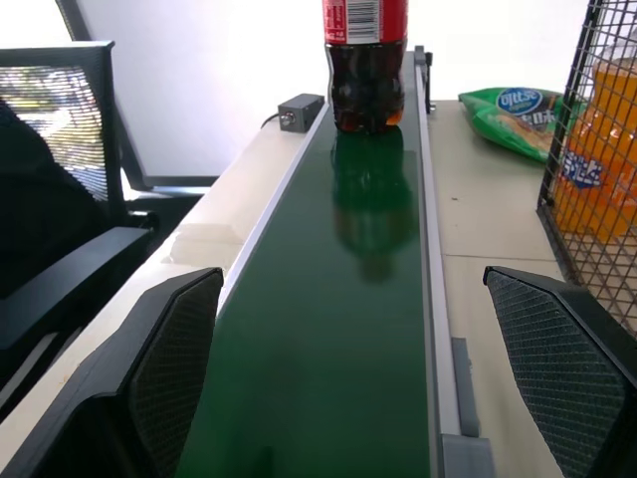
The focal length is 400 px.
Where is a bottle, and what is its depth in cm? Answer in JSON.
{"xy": [365, 30], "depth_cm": 27.0}
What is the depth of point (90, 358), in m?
0.06
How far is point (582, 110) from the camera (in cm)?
27.1
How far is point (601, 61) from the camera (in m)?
0.24
